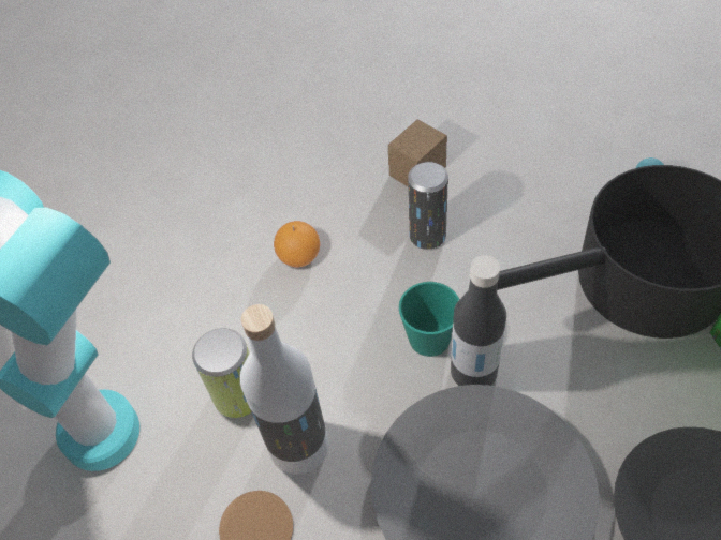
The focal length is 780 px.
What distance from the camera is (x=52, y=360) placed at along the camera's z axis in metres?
0.739

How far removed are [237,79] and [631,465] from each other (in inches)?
35.45

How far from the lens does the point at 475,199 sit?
1.183 m

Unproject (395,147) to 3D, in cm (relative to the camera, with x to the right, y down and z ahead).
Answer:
(5.1, -18.2, 116.1)

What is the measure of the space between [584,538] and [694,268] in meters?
0.419

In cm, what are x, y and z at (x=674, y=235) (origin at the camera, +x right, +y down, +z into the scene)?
(43.8, -4.9, 111.7)

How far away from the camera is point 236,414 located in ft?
3.237

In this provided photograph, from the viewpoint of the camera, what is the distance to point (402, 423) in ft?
3.158

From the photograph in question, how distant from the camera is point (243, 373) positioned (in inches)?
31.96

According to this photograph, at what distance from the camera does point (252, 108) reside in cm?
133.3

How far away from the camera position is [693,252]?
1098 millimetres

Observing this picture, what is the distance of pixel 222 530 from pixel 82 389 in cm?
23.3

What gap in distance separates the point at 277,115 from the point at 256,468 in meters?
0.623

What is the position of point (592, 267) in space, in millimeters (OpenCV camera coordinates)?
(297, -4, 1019)

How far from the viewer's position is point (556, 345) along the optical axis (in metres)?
1.032

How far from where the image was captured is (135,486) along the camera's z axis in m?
0.955
